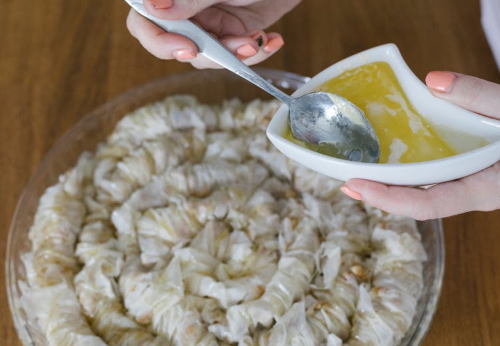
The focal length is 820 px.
At what distance from the camera does the point at (148, 251) appear, in inches? A rough figure will do. Spell it out.
Nineteen inches

So how far away from us is the spoon bowl at (335, 126) in this picture, in inches? A rough figure will do. Spell it out.
Seventeen inches

Estimate depth: the point at (179, 169). I need it in inches. A rough figure will do. Spell it out.
Twenty-one inches

